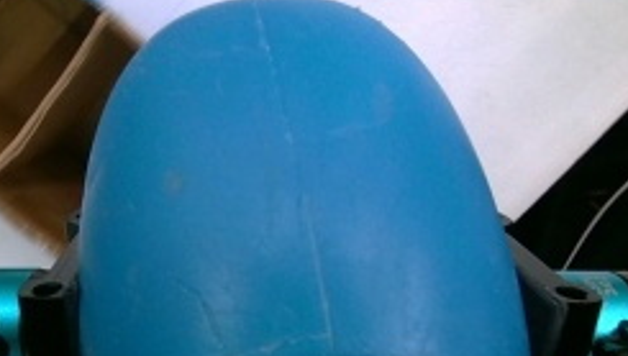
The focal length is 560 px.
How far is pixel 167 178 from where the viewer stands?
0.075m

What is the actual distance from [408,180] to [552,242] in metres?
0.548

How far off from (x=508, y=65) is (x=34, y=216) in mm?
347

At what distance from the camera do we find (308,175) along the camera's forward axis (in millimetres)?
75

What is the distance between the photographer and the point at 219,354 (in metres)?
0.066

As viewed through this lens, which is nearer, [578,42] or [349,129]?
[349,129]

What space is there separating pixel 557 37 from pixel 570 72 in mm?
28

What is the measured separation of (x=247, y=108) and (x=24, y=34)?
1.171ft

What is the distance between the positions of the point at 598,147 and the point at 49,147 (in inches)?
19.37

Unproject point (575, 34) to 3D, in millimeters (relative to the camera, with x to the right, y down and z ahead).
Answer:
(186, -102, 444)

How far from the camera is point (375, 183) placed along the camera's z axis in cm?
7.7

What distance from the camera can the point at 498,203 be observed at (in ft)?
1.492

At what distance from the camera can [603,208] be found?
56.3cm

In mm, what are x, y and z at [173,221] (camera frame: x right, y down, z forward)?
(-19, 6, 72)

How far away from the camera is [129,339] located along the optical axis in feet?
0.227

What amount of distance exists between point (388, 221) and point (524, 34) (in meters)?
0.402

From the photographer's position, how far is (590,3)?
44.2 centimetres

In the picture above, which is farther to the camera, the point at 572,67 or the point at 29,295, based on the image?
the point at 572,67

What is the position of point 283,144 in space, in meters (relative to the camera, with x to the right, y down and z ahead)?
(-0.004, -0.004, 0.076)

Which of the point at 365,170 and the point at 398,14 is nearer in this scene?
the point at 365,170

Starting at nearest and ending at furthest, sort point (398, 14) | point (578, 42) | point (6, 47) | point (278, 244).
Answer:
point (278, 244), point (6, 47), point (398, 14), point (578, 42)

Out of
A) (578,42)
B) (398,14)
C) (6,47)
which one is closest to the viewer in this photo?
(6,47)

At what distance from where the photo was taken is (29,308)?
7.3cm
